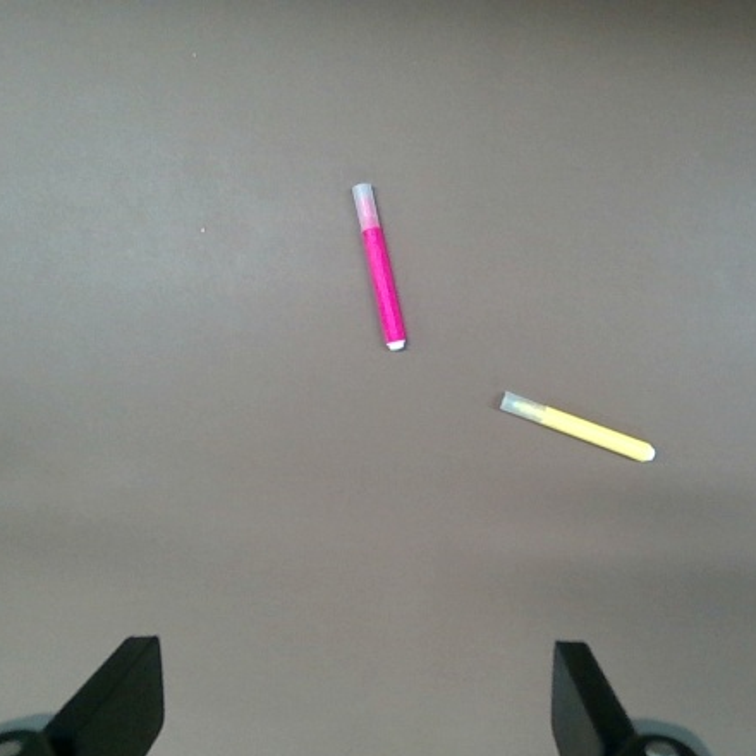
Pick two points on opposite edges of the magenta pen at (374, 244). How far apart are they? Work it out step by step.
Real size ≈ 13.5 cm
Edge pixels: (361, 184), (398, 350)
Size in pixels = √((398 − 361)² + (350 − 184)²) = 170 px
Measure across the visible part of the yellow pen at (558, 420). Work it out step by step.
Real size ≈ 13.3 cm
Edge pixels: (502, 399), (653, 456)
Size in pixels = √((653 − 502)² + (456 − 399)²) = 161 px
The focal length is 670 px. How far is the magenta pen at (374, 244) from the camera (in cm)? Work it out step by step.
Depth = focal length × real size / size in pixels = 670 × 13.5 / 170 = 53.2 cm
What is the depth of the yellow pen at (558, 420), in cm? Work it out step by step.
Depth = focal length × real size / size in pixels = 670 × 13.3 / 161 = 55.3 cm
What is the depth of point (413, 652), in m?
0.584
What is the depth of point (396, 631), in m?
0.582
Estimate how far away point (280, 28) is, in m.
0.521
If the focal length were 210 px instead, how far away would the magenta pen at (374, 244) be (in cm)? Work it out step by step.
Depth = focal length × real size / size in pixels = 210 × 13.5 / 170 = 16.7 cm
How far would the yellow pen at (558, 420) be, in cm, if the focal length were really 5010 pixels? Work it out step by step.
Depth = focal length × real size / size in pixels = 5010 × 13.3 / 161 = 413.9 cm
